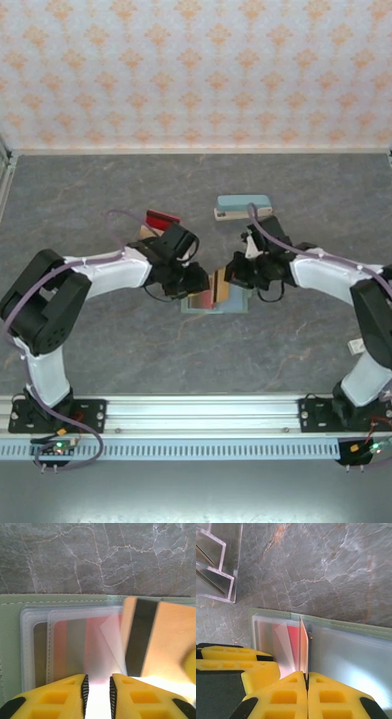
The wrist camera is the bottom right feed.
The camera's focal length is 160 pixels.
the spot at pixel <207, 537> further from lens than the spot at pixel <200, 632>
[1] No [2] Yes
[1]
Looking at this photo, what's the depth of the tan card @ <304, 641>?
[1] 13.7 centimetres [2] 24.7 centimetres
[1]
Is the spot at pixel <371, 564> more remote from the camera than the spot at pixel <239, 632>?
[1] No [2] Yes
[1]
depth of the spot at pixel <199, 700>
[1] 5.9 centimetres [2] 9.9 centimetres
[2]
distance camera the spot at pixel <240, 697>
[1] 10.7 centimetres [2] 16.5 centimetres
[1]
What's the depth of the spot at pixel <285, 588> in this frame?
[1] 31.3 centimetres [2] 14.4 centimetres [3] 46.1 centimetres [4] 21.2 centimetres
[2]
